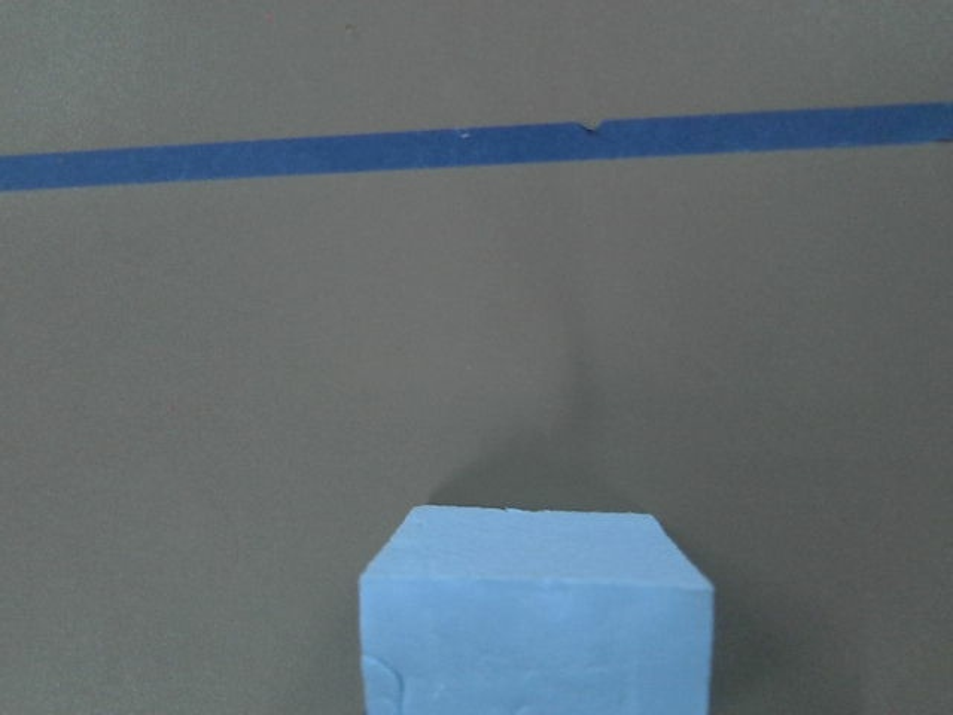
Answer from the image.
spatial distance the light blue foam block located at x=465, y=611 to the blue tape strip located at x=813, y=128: 14.5 cm
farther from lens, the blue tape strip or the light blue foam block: The blue tape strip
